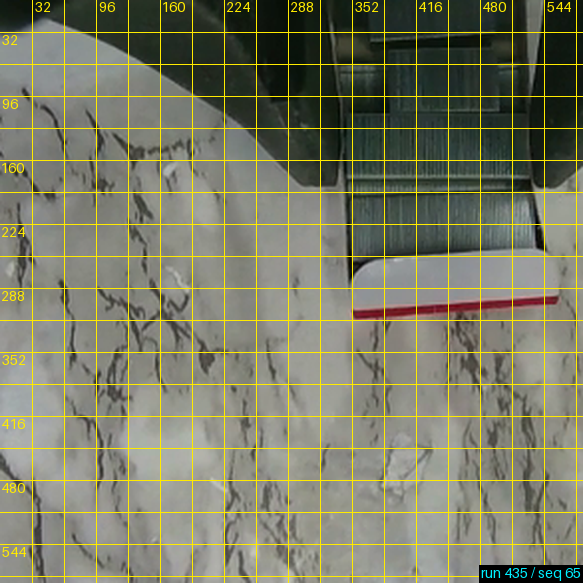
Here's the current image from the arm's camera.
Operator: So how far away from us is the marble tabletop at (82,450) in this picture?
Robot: It's about 0.146 meters away.
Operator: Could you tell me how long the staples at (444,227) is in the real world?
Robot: My estimate is 0.034 meters.
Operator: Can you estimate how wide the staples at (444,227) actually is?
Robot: 0.011 meters or so.
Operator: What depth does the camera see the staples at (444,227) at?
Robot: 0.142 meters or so.
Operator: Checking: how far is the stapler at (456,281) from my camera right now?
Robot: 0.138 meters, roughly.
